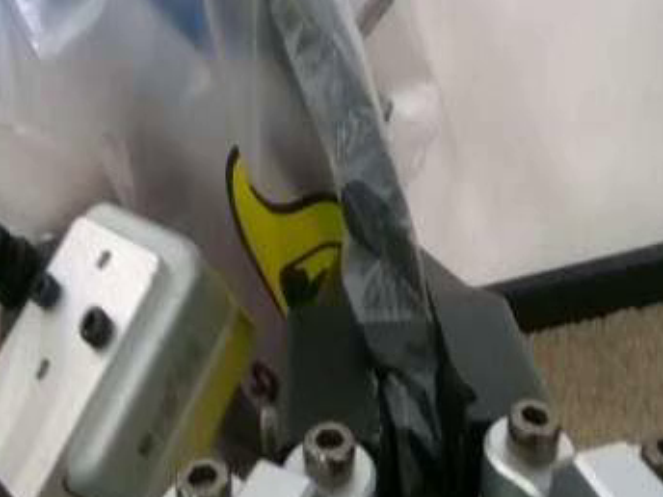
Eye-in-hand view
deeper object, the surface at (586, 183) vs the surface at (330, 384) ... surface at (586, 183)
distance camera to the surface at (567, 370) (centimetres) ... 53.8
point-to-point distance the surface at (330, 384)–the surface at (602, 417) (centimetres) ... 47.2
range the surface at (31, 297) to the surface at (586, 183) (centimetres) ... 44.0
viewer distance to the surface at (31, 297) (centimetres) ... 13.7
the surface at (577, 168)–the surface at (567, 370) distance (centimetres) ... 13.8
